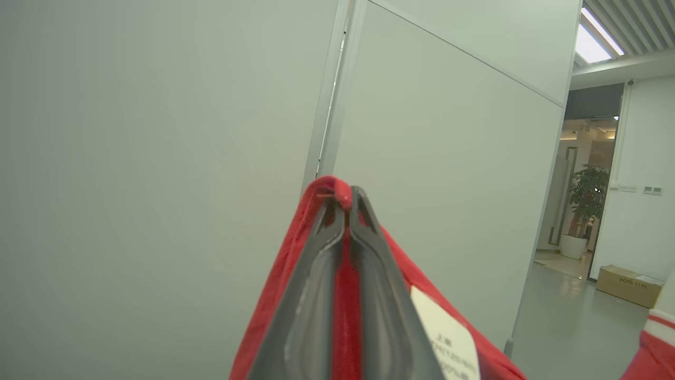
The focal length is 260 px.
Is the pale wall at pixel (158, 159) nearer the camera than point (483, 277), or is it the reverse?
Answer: I'd say the pale wall at pixel (158, 159).
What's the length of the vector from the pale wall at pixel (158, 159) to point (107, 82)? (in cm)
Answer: About 13.9 centimeters.
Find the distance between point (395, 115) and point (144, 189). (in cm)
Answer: Somewhere around 54.6 centimeters.
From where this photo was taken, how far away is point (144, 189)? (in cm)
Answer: Its depth is about 43.2 centimeters.
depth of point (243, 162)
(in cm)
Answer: 50.7 centimeters.
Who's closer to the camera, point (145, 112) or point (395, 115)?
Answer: Looks like point (145, 112).
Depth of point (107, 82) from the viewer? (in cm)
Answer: Estimated at 38.9 centimeters.
